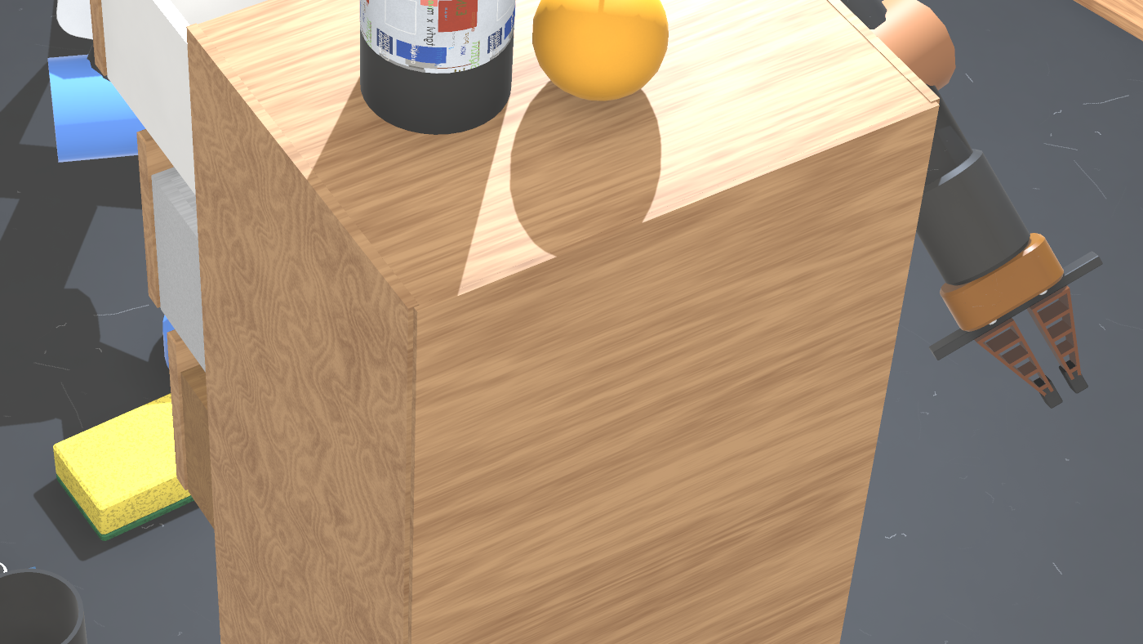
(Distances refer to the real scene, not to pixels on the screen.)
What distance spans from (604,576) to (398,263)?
0.952 ft

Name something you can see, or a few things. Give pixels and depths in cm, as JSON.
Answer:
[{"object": "sponge", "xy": [123, 470], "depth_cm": 200.7}]

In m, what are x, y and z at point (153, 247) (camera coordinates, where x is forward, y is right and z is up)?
(1.723, -0.243, 0.043)

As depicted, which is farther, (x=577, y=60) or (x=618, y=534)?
(x=618, y=534)

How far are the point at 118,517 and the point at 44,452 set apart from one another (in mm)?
96

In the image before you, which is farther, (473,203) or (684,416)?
(684,416)

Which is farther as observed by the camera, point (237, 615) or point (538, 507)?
point (237, 615)

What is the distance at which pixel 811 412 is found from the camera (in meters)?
1.62

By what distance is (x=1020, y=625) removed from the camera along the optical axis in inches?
78.63

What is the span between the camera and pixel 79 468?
2006 mm

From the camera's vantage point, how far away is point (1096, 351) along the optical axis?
218.2cm

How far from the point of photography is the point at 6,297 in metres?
2.16

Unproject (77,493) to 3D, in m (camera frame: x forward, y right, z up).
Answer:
(2.013, -0.336, -0.116)

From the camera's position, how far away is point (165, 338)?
210.0cm

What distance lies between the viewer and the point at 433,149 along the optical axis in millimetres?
1452

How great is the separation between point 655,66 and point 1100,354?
81.3 cm

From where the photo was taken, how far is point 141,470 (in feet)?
6.59

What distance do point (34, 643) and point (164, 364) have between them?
0.899 ft
